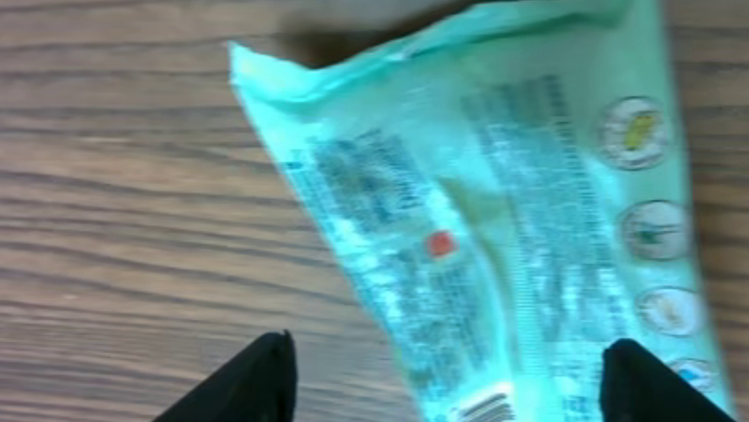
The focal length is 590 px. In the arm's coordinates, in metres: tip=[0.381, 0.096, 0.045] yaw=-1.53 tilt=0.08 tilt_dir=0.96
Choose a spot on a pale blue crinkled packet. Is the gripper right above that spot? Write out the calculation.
Pale blue crinkled packet: pixel (479, 150)
Going straight down, the gripper lands at: (464, 266)
Error right in the image ≈ 0.003 m
Error up in the image ≈ 0.026 m
Image right, in the arm's axes = (cos(yaw), sin(yaw)) = (cos(-1.53), sin(-1.53)) = (0.041, -0.999)
Image up, in the arm's axes = (-sin(yaw), cos(yaw)) = (0.999, 0.041)
Move = error right * image right + error up * image up = 0.003 * (0.041, -0.999) + 0.026 * (0.999, 0.041) = (0.026, -0.002) m
Target = tip + move = (0.381, 0.096) + (0.026, -0.002) = (0.407, 0.094) m
Length of the move = sqrt(0.026^2 + (-0.002)^2) = 0.026 m
Lined up (within 0.02 m)? 0.026 >= 0.02, so no
